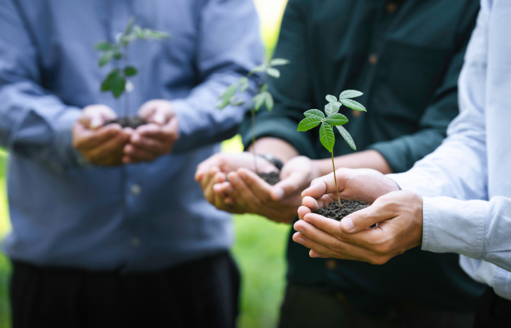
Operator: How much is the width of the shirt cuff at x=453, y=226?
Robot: I'd estimate 7 cm.
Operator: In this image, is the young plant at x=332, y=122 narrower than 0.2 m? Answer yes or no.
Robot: yes
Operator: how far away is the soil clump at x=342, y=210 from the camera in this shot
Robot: That's 72 cm.
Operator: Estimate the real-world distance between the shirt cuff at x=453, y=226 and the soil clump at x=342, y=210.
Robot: I get 15 cm.
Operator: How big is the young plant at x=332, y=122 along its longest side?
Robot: It comes to about 15 cm.
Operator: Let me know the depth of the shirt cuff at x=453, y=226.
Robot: It's roughly 68 cm from the lens.
